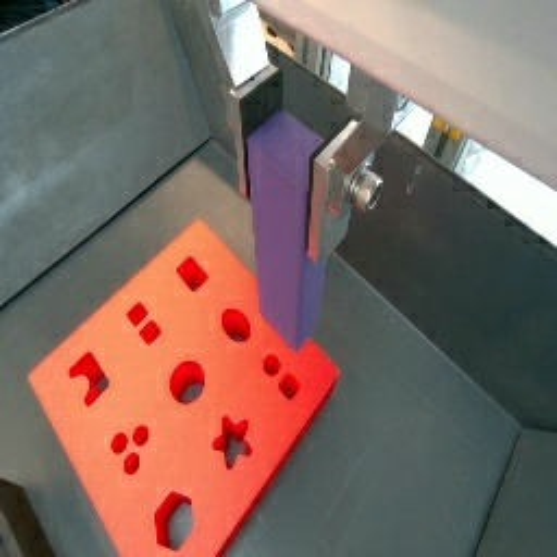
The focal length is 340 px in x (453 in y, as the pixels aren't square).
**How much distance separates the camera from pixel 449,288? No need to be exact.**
378 mm.

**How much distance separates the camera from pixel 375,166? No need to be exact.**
393 mm.

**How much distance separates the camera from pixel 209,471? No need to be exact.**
308 mm.

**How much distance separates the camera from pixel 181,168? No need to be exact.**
540 mm.

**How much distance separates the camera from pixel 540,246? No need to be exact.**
292 mm.

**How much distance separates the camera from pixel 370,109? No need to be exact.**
101 mm.

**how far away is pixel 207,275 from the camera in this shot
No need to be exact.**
399 mm.

